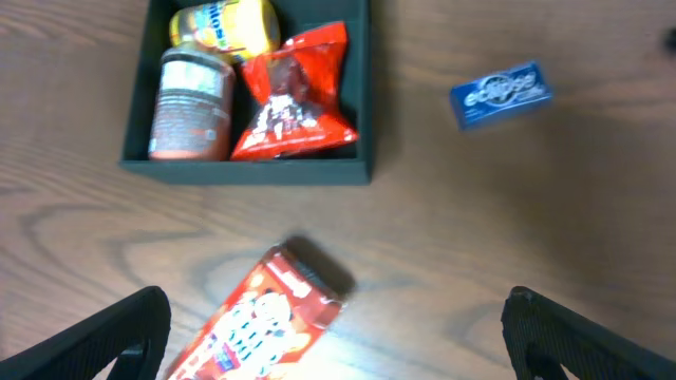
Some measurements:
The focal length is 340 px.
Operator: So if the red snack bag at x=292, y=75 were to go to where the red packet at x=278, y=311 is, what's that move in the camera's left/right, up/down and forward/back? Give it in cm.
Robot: 0.7 to the left, 19.2 down and 3.1 back
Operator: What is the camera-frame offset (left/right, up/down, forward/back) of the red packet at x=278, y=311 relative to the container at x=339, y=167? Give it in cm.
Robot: 4.7 to the left, 11.1 down and 0.9 forward
